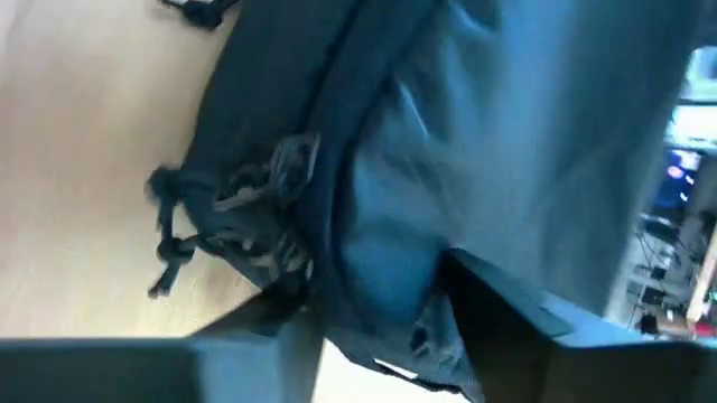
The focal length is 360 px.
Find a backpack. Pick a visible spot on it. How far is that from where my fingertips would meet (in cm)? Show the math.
Where the fingertips would meet: pixel (392, 265), depth ~ 10.9 cm
Backpack: pixel (409, 141), depth ~ 9.4 cm
Ahead = object depth - fingertip depth = 9.4 - 10.9 = -1.5 cm
Right of the fingertips ~ 0.3 cm
Down from the fingertips ~ -3.4 cm
Straight-line distance = sqrt(ahead**2 + right**2 + down**2) = sqrt((-1.5)**2 + 0.3**2 + (-3.4)**2) = 3.7 cm
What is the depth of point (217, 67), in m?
0.126
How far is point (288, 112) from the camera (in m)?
0.105
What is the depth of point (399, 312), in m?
0.090
